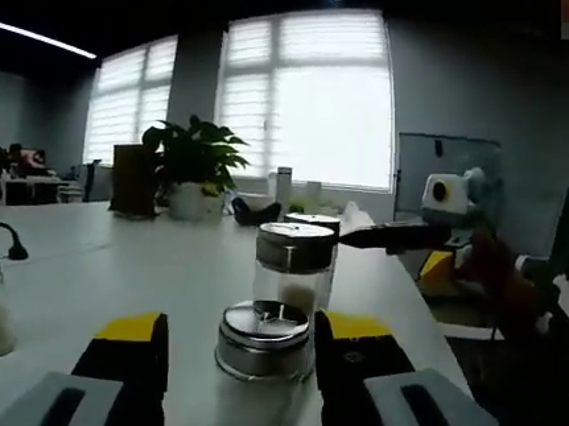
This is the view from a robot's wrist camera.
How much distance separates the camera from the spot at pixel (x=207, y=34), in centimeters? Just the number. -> 255.6
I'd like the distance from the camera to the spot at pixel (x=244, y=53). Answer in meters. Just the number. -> 2.504
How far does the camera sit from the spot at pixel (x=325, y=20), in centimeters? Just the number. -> 223.0
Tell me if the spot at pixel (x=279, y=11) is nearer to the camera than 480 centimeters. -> yes
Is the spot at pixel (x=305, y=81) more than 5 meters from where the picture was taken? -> no
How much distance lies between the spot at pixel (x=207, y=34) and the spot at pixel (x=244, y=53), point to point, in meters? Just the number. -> 0.558
